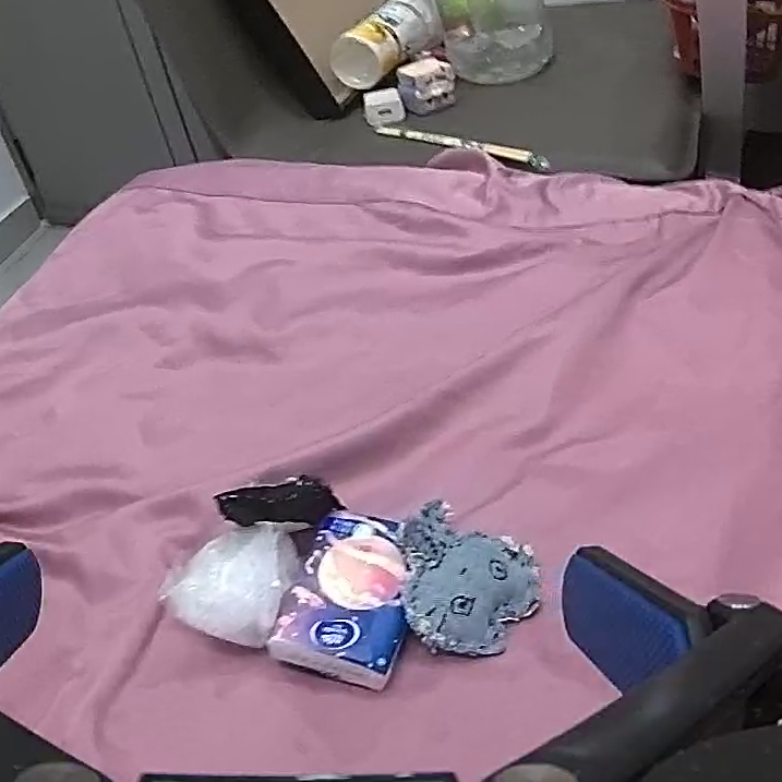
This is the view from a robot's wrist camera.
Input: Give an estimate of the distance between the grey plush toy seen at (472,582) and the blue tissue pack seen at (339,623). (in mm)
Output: 59 mm
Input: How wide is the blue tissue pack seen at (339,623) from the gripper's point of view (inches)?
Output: 2 in
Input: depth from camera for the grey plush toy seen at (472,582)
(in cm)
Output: 33 cm
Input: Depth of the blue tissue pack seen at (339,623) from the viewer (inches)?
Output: 13 in
